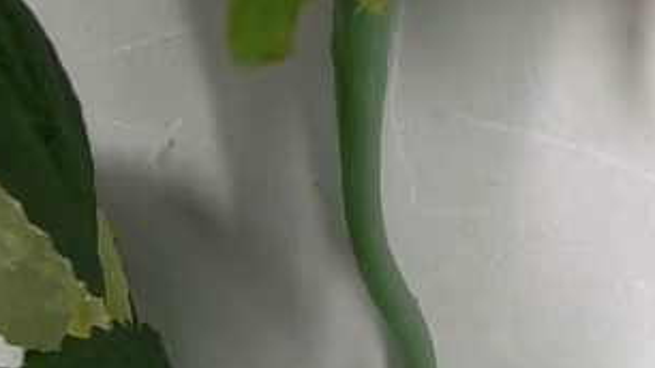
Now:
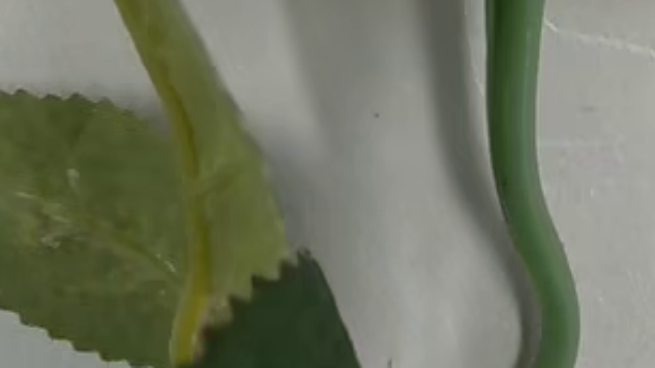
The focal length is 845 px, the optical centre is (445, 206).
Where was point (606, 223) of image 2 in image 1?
[511, 280]
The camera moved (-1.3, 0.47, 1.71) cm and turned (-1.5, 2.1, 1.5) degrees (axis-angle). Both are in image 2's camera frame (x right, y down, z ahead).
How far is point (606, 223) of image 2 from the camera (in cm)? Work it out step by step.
Same point in image 1: (511, 280)
Lens distortion: small
Corrected for the turn = (511, 280) rotated by (1.5, -2.1, -1.5) degrees = (481, 256)
Shift in x = 481 - 606 = -125 px
Pixels from centre = 481 - 445 = 36 px
Depth = (focal length * move right - pixels from centre * move ahead) / shift = (845 * (-1.3) - 36 * 1.71) / (-125) = (-1098.5 - 61.56) / (-125) = -1160.06 / (-125) = 9.3 cm
